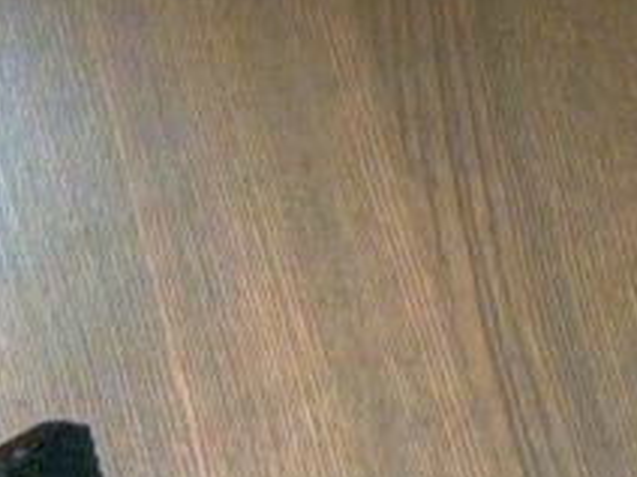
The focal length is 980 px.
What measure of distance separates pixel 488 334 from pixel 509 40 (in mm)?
116

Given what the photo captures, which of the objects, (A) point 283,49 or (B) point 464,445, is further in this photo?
(A) point 283,49

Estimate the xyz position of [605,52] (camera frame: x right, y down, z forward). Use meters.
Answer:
(0.113, -0.074, 0.373)

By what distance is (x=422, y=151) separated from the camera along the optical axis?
379 mm

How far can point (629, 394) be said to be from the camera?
1.169 ft

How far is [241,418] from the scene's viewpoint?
14.84 inches

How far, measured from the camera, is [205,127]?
0.392 metres

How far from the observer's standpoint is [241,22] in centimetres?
39.5

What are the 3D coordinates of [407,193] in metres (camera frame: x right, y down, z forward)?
(0.034, -0.017, 0.377)

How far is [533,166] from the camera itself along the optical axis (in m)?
0.372

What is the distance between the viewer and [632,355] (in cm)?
35.8

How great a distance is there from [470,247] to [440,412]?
6.1 cm

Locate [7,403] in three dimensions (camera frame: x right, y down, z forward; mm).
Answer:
(-104, 56, 389)

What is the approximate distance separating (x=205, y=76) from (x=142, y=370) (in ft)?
0.364

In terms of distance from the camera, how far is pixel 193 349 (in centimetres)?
38.2

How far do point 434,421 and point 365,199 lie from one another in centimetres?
8.6

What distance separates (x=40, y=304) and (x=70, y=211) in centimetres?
3.5

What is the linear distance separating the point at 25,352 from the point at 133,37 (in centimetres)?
12.2

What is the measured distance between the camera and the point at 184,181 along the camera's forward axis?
1.279 feet
